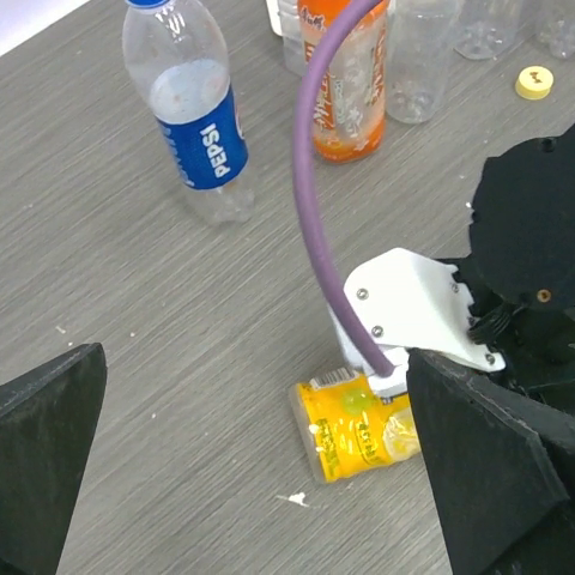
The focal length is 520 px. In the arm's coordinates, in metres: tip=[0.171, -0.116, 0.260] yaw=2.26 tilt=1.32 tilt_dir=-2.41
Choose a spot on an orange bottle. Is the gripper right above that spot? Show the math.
Orange bottle: pixel (350, 120)
Where the gripper would land: (310, 457)
Gap right in the picture ~ 0.046 m
Gap up in the picture ~ 0.257 m
Picture right, in the arm's axes = (cos(yaw), sin(yaw)) = (cos(2.26), sin(2.26)) = (-0.636, 0.772)
Picture up, in the arm's axes = (-sin(yaw), cos(yaw)) = (-0.772, -0.636)
Move = gap right * picture right + gap up * picture up = 0.046 * (-0.636, 0.772) + 0.257 * (-0.772, -0.636) = (-0.228, -0.128) m
New position = tip + move = (0.171, -0.116) + (-0.228, -0.128) = (-0.057, -0.244) m
Distance to move = sqrt((-0.228)**2 + (-0.128)**2) = 0.261 m
Lined up (within 0.02 m)? 0.261 >= 0.02, so no
